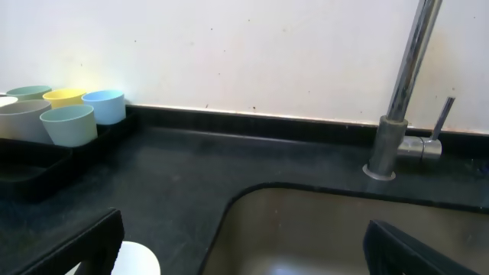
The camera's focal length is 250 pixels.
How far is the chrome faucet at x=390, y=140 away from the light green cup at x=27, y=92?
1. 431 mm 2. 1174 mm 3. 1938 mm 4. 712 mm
4
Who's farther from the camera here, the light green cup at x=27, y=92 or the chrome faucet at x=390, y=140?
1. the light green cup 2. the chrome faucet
1
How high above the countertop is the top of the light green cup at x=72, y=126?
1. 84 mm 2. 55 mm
1
